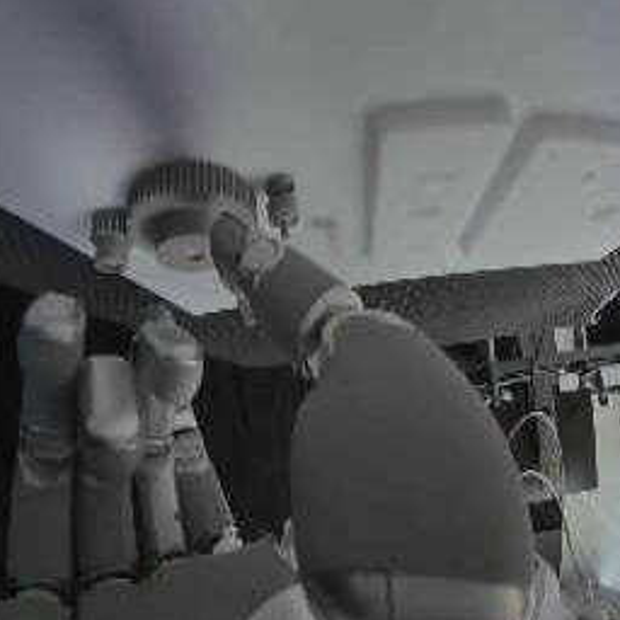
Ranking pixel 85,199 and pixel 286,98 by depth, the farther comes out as pixel 85,199.
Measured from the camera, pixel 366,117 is 4.3 inches away.
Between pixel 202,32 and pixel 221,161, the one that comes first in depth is pixel 202,32.
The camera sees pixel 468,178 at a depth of 5.5 inches.
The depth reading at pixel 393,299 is 13.0 inches.
